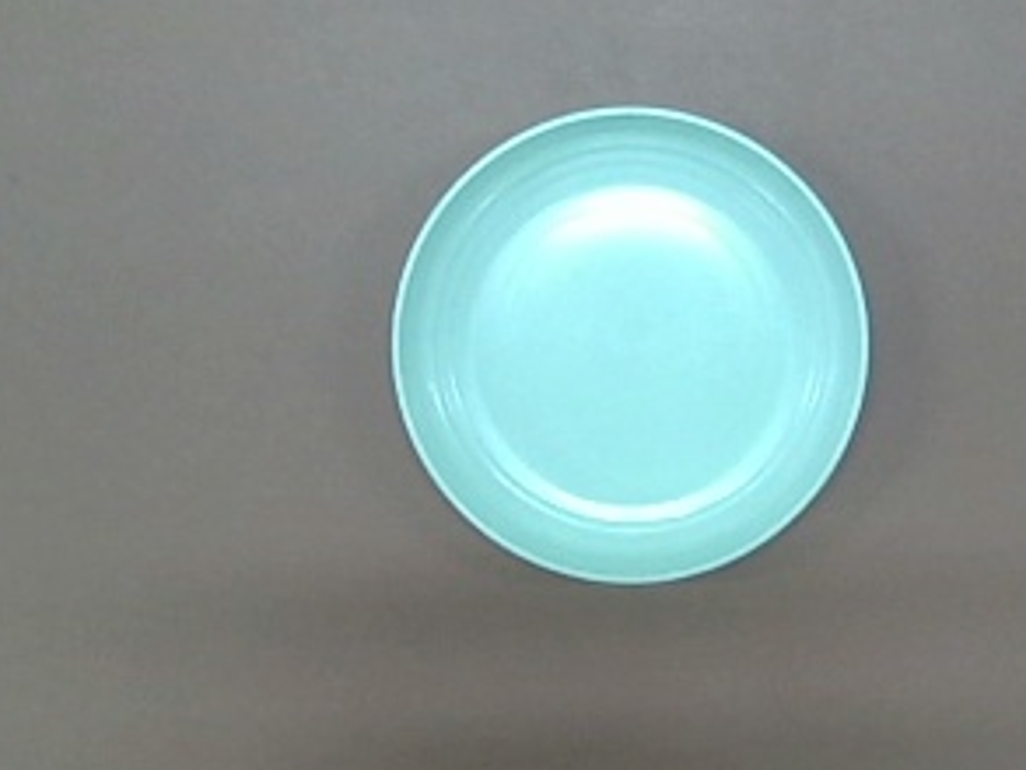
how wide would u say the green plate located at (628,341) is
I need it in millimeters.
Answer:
196 mm.
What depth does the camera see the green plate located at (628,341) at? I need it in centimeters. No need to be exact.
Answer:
58 cm.
